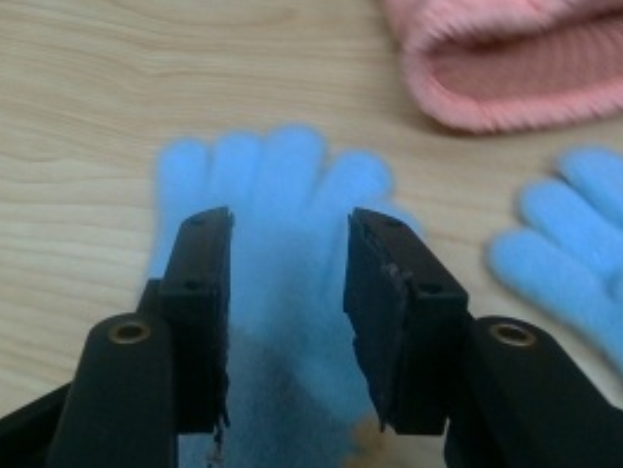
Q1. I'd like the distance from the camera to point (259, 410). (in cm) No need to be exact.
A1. 10

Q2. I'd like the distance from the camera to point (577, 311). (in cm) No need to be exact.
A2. 14

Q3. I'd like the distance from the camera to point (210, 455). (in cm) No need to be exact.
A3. 10

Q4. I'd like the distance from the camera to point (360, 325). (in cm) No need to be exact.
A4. 9

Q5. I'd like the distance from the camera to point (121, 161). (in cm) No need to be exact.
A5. 18

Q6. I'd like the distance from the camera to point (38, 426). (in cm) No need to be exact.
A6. 6

